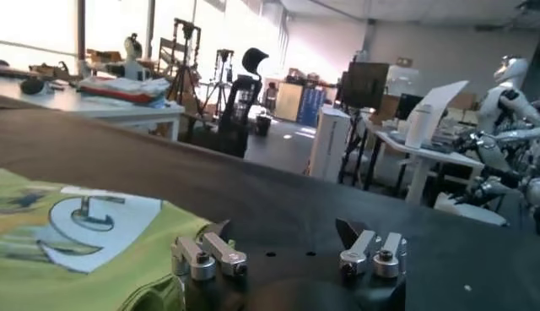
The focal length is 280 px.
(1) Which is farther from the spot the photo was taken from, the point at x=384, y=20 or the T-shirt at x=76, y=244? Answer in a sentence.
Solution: Between the T-shirt at x=76, y=244 and the point at x=384, y=20, the one that lies farther from the camera is the point at x=384, y=20.
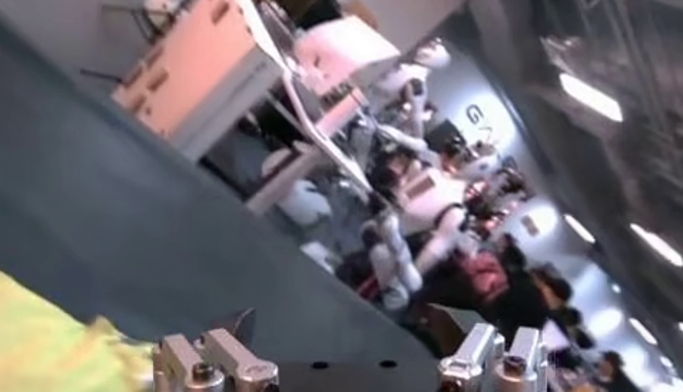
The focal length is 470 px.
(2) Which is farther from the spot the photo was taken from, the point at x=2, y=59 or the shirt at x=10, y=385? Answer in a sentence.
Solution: Between the shirt at x=10, y=385 and the point at x=2, y=59, the one that lies farther from the camera is the point at x=2, y=59.
